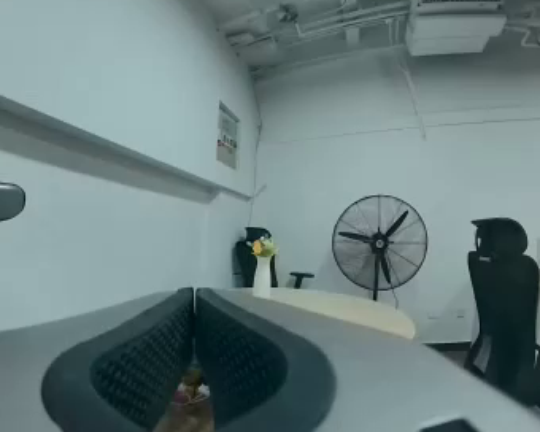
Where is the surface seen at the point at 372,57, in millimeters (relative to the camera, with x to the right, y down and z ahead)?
(1359, -1814, 2565)

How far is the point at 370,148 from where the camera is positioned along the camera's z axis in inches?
101.96

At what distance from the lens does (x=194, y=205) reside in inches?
76.20

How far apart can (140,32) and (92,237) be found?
1.241m

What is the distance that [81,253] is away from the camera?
3.153 feet

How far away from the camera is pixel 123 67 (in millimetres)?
926

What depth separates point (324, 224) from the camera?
2.682 metres

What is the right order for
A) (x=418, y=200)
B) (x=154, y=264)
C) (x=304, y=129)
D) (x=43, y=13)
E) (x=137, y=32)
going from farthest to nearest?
(x=304, y=129) → (x=418, y=200) → (x=154, y=264) → (x=137, y=32) → (x=43, y=13)

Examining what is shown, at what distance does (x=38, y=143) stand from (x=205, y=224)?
1531 mm

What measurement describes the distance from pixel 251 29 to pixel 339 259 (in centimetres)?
248.5

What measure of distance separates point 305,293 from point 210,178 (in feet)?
3.590

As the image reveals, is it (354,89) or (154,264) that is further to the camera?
(354,89)

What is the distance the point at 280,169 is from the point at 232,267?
1.241m

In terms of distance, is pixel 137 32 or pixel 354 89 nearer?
pixel 137 32

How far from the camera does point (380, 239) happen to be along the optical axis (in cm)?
217.3

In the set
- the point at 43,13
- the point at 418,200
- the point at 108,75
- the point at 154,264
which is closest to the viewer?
the point at 43,13

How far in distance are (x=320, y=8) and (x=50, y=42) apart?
2564 millimetres

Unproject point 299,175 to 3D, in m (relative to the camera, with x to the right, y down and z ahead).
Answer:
(0.343, -0.453, 2.786)

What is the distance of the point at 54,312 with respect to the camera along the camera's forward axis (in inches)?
32.17

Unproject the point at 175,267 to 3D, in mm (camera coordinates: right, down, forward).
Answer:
(-685, 409, 1717)

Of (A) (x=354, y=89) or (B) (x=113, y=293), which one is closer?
(B) (x=113, y=293)

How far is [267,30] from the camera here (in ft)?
7.028

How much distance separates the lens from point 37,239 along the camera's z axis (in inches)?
28.87
